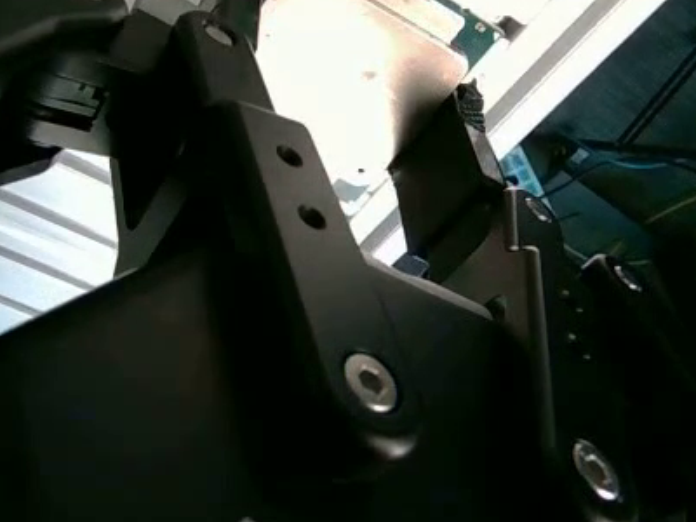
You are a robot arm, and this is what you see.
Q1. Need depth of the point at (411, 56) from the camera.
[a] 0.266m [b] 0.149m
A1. b

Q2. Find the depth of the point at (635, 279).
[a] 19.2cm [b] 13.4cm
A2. b

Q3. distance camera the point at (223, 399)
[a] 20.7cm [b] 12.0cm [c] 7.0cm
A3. c

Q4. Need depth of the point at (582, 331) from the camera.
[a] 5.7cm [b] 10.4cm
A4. b

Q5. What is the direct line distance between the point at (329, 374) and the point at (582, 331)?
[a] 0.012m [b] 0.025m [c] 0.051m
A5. c

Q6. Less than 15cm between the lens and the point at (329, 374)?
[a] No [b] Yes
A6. b

